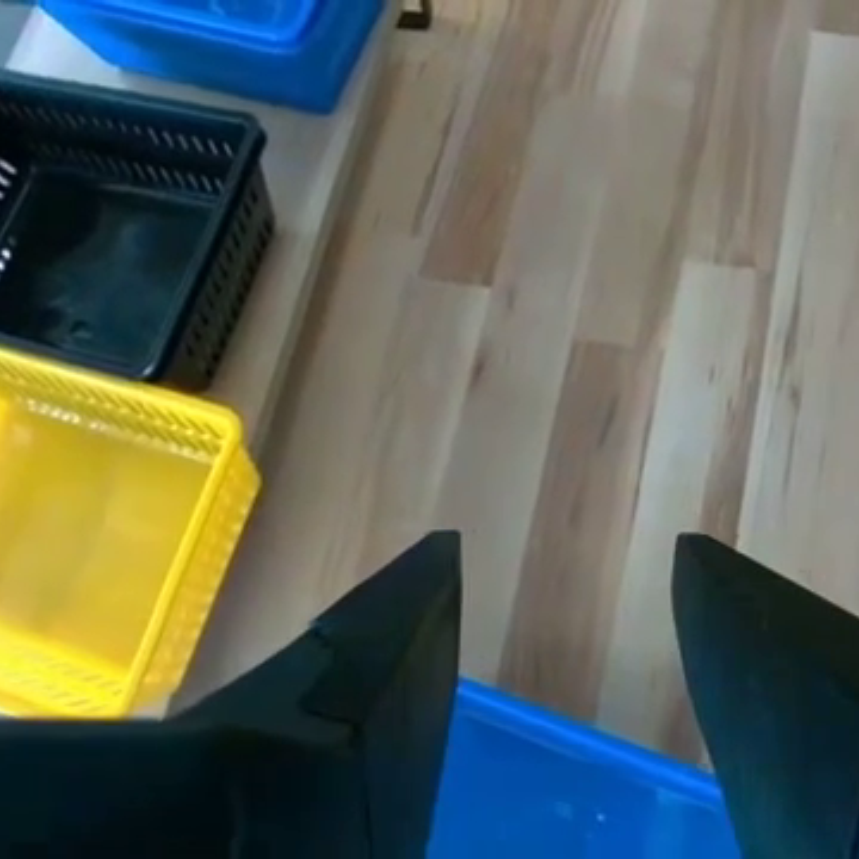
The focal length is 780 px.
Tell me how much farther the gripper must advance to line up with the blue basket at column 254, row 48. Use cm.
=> 26.6 cm
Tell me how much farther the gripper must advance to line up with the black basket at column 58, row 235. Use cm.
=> 28.2 cm
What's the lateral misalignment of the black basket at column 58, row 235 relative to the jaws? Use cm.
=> Left by 22.9 cm
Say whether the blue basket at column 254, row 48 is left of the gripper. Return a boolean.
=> True
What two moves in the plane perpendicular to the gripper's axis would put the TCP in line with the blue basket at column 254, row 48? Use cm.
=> Left by 12.1 cm, up by 9.9 cm
